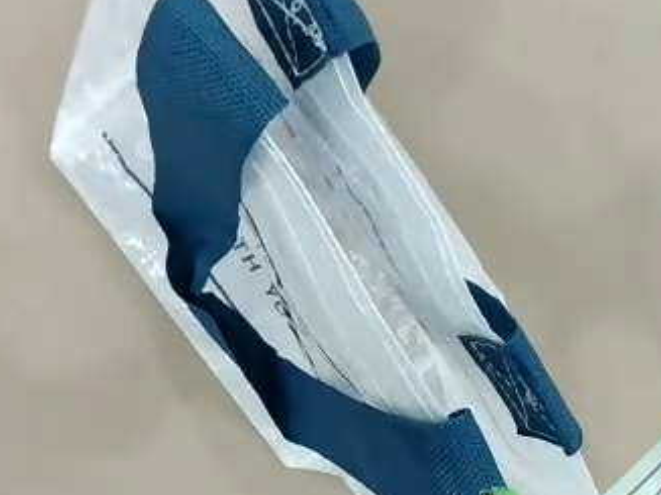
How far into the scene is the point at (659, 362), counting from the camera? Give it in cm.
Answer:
54.4 centimetres
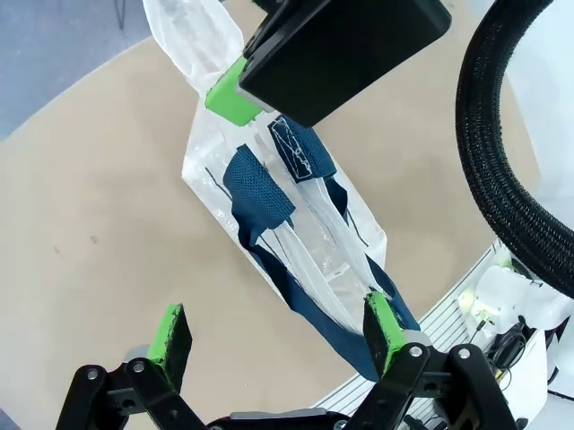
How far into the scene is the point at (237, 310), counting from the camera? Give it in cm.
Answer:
43.0 centimetres
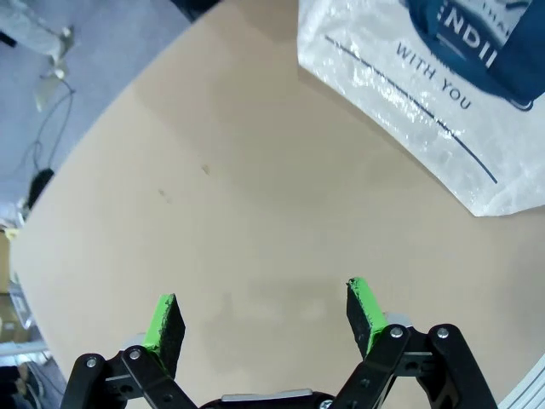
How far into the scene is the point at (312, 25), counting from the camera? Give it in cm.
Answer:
26.1 centimetres
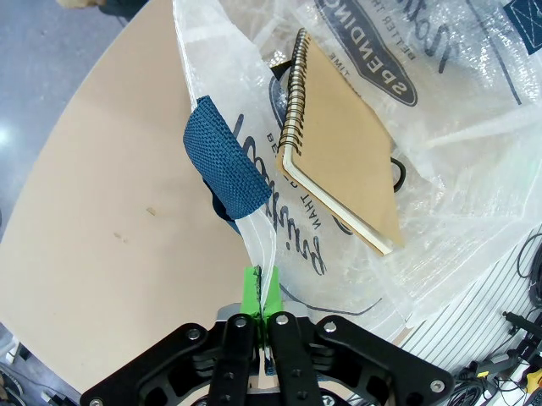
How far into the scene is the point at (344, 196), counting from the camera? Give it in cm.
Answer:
21.4 centimetres
